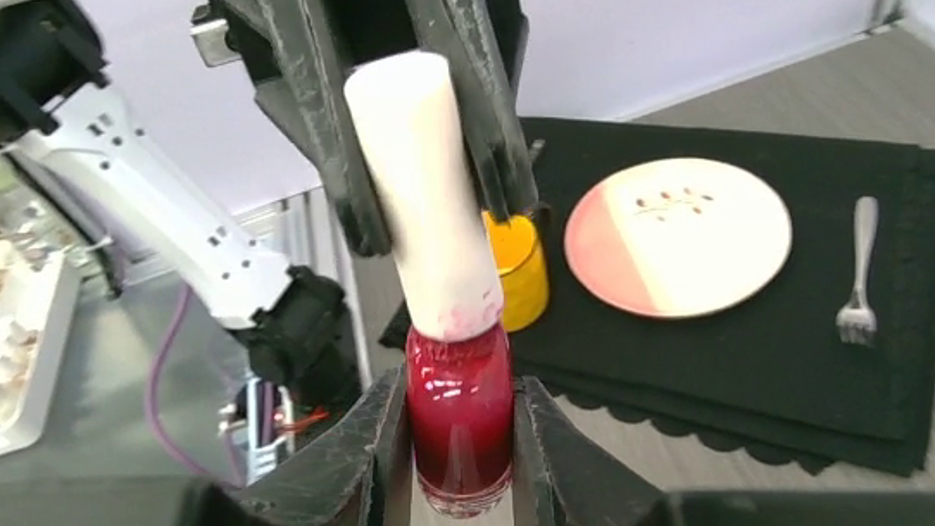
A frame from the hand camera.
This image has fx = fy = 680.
The white cap at [401, 97] is roughly 0.5 inches across.
Relative to the camera, the white cap at [401, 97] sits at a depth of 3.5 inches.
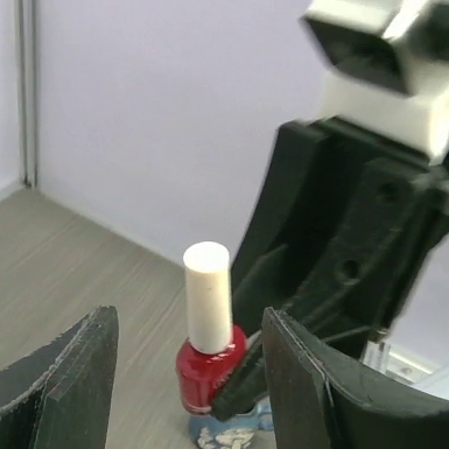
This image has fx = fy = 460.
Relative to the camera, the white cap at [205, 259] sits at a depth of 5.9 inches.
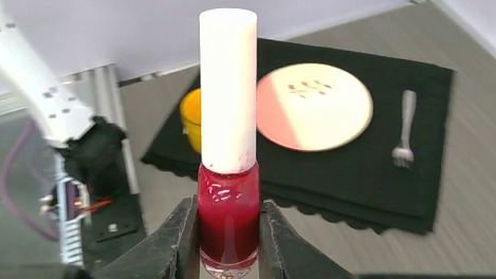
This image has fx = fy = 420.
Relative to the camera, the pale round disc sits at a depth of 28.7 inches.
